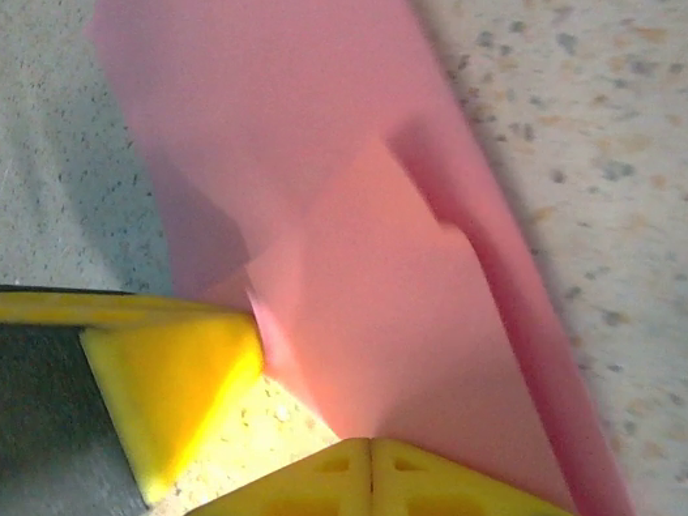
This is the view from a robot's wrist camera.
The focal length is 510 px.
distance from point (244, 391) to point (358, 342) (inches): 1.3
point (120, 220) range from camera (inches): 7.2
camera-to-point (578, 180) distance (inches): 3.0
